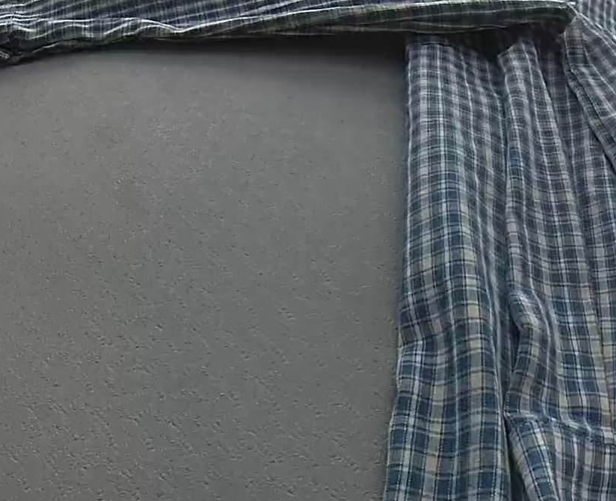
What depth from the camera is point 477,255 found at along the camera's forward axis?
8.44 inches

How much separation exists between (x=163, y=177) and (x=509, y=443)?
0.187 metres

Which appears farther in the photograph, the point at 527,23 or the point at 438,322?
the point at 527,23

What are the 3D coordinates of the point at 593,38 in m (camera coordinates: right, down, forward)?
(0.176, -0.150, 0.316)

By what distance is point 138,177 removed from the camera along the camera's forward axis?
25.5 cm

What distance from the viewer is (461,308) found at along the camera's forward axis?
0.648ft

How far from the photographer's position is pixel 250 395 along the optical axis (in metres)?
0.188

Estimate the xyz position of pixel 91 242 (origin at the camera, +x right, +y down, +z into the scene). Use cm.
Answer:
(-9.1, -0.7, 22.8)

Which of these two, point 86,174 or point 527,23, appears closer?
point 86,174

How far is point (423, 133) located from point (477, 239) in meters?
0.073

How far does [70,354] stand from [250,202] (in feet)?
0.329

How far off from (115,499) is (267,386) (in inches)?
2.55

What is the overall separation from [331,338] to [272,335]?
0.86 inches

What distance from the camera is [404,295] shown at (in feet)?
0.715

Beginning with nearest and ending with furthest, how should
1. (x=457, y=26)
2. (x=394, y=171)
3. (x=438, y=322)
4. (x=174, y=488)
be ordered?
(x=174, y=488) < (x=438, y=322) < (x=394, y=171) < (x=457, y=26)

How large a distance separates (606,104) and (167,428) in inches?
11.14

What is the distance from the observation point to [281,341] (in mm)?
203

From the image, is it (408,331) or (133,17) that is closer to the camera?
(408,331)

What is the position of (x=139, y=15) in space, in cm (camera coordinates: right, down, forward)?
(-11.6, -16.9, 35.8)

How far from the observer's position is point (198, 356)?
0.643ft

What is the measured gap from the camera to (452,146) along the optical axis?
0.259 metres

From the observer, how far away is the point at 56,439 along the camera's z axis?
0.560 feet

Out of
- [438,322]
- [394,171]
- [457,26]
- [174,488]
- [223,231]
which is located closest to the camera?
[174,488]
